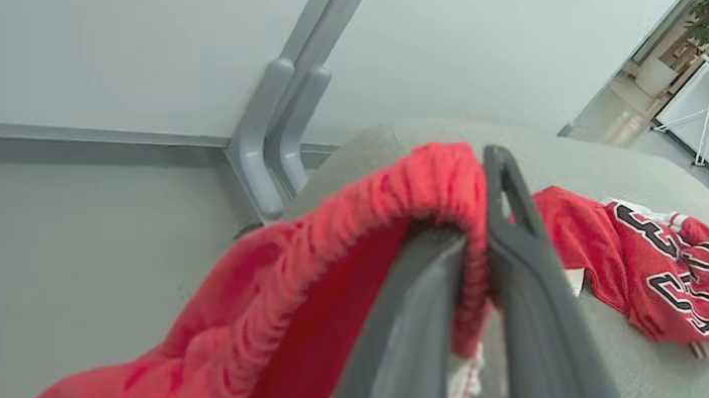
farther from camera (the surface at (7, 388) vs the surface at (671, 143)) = surface at (671, 143)
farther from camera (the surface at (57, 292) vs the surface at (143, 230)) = surface at (143, 230)
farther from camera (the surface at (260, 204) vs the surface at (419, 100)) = surface at (419, 100)
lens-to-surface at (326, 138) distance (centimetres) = 89.2
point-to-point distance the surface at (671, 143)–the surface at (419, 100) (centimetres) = 314.3
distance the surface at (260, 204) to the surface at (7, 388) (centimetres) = 32.2
